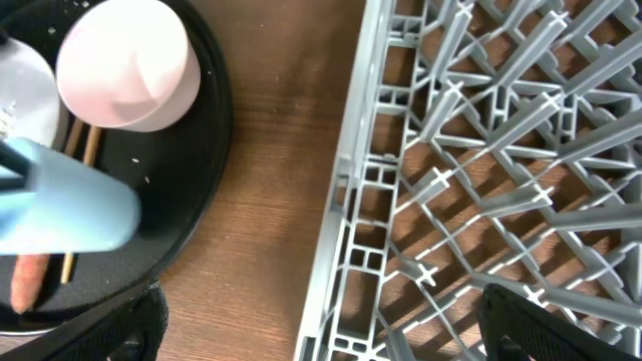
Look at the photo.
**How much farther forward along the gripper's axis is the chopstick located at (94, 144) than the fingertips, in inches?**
8.6 inches

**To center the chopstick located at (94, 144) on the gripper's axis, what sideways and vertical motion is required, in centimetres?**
21.3 centimetres left, 2.6 centimetres down

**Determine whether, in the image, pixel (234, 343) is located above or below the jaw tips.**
Below

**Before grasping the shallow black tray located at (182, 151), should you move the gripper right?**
Nope

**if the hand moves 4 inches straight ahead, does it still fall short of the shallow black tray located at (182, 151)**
Yep

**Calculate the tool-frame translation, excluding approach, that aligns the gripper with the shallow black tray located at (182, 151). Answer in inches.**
4.9 inches left, 1.1 inches down

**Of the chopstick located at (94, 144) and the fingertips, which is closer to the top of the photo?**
The chopstick located at (94, 144)

